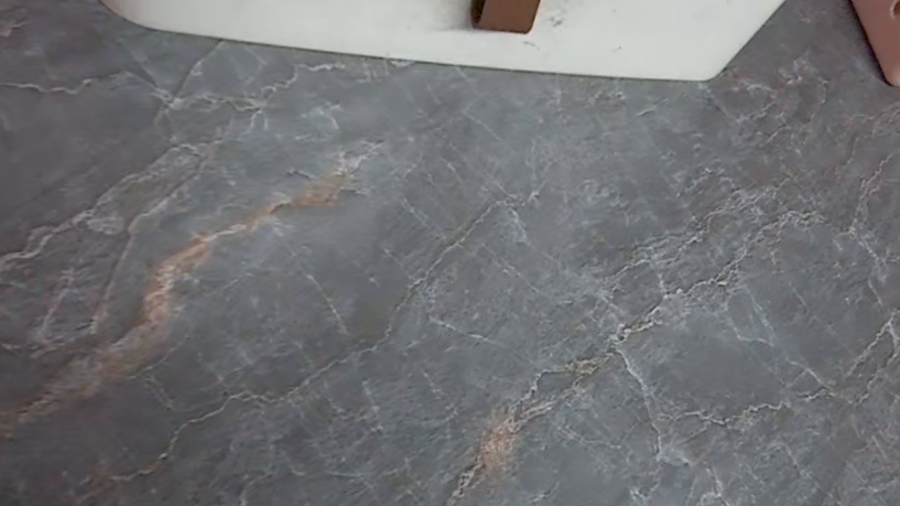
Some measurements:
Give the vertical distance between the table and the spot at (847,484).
0 centimetres
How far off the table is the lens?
22 centimetres
